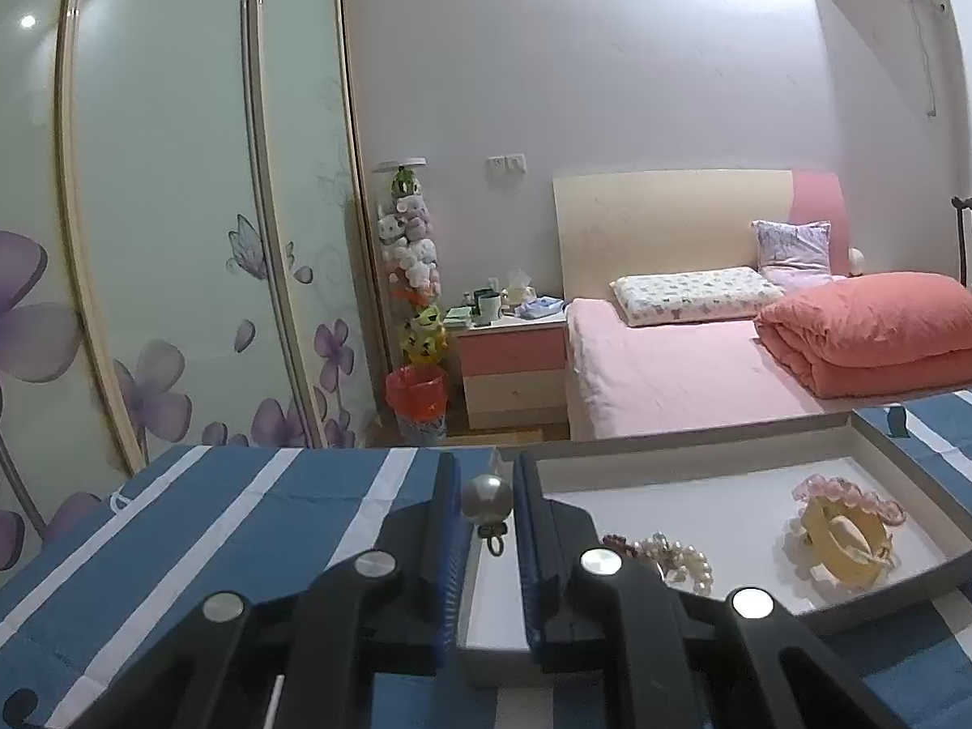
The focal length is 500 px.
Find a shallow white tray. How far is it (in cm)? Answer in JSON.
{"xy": [715, 489], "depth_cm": 34.7}
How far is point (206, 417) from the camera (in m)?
1.090
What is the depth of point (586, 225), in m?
2.126
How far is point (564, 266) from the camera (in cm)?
217.8
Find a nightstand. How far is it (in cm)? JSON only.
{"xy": [513, 361], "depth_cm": 201.9}
